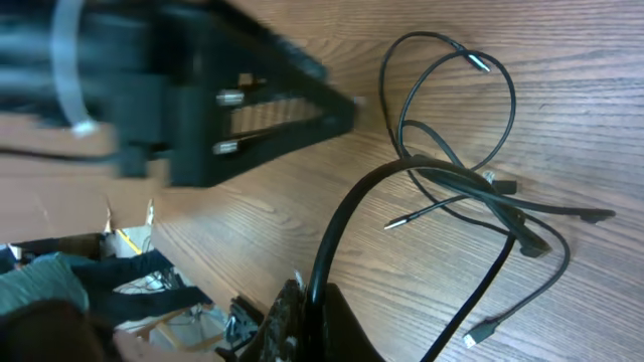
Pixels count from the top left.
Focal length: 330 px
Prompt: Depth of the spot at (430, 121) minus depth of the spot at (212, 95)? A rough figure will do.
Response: 0.27 meters.

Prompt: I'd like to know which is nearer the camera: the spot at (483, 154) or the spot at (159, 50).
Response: The spot at (159, 50).

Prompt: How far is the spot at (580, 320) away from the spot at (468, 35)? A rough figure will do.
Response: 0.31 meters.

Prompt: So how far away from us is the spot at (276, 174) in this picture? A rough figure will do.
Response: 0.57 meters.

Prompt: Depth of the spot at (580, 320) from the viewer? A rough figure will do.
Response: 0.31 meters.

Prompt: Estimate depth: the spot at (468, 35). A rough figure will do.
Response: 0.36 meters.

